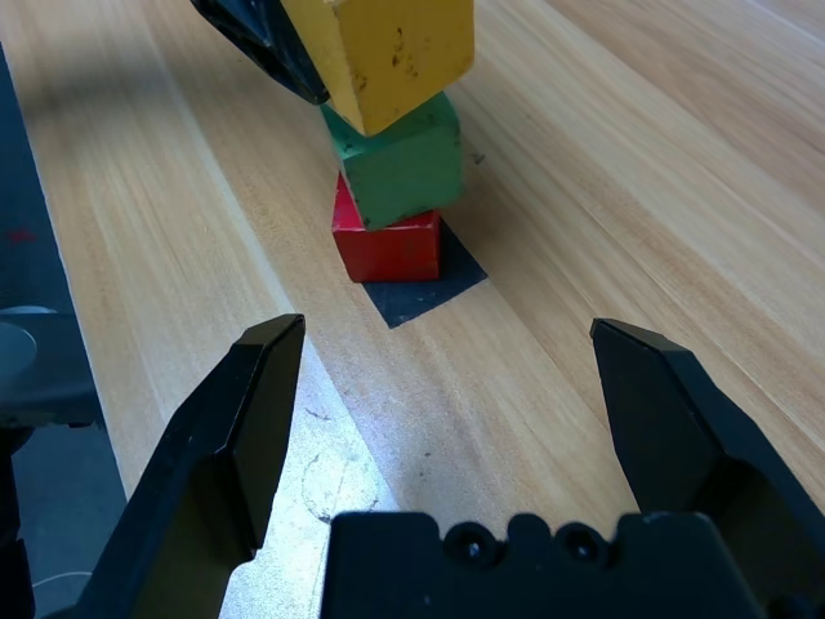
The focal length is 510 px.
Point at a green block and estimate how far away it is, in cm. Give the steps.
Location: (402, 173)
Opposite edges: (343, 170), (459, 131)
Span in the image = sqrt((459 - 343)**2 + (170 - 131)**2) = 122 px
Physical span ~ 4.1 cm
Depth = focal length * physical span / span in the image = 510 * 4.1 / 122 = 17.1 cm
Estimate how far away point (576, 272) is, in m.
0.21
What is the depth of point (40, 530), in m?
0.98
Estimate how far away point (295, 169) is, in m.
0.27
